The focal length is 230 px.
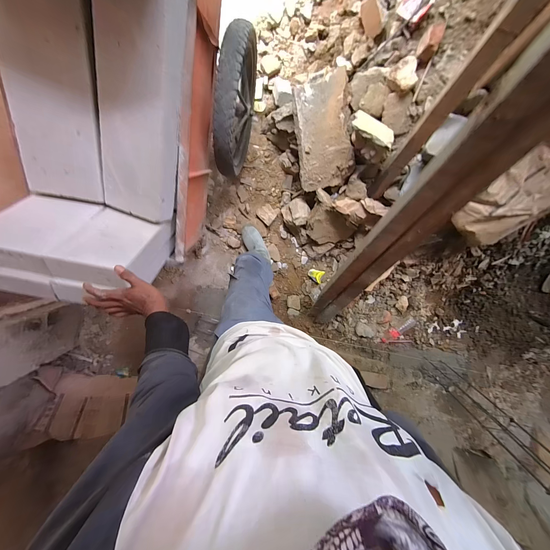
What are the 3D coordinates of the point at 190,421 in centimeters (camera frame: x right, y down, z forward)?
(-9.1, 15.7, 25.1)

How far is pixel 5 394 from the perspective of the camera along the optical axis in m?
1.06

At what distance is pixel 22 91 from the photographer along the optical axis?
0.58 meters

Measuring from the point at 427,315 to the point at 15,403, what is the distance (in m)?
2.20

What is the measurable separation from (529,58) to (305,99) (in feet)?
2.37

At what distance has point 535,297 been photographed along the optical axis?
1.34 meters

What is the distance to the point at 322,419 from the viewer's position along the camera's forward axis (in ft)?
0.91

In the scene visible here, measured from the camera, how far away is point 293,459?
0.21 m

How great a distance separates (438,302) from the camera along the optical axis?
1.43m

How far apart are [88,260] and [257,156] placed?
3.215 feet

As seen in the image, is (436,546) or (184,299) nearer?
(436,546)

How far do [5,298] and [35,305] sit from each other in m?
0.11

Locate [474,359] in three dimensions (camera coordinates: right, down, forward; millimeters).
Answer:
(1256, 535, 1474)

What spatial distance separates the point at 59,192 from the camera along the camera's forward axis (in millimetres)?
708

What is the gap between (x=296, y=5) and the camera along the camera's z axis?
3.724 ft

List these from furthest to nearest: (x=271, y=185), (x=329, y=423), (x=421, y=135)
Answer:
(x=271, y=185)
(x=421, y=135)
(x=329, y=423)

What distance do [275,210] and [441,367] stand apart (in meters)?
1.36

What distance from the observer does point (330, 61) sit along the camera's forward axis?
107.3cm

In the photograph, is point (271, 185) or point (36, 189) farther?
point (271, 185)

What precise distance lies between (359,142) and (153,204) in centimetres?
77.1

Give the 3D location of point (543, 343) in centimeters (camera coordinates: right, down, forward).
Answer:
(159.3, 40.3, 138.8)

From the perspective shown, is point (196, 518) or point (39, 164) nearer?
point (196, 518)

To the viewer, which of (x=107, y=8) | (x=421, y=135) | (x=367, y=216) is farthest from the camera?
(x=367, y=216)
